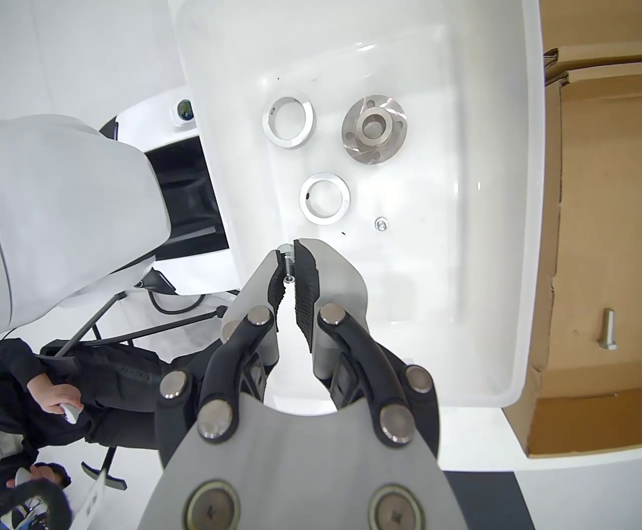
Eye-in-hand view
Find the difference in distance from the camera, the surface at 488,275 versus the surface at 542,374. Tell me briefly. The surface at 488,275 sits deeper in the scene than the surface at 542,374, by 4.7 cm.
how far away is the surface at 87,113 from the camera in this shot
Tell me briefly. The range from the camera to the surface at 87,113 is 107.3 cm.
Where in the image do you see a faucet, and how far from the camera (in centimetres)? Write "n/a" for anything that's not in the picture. n/a
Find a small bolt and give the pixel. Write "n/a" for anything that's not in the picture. 286,262
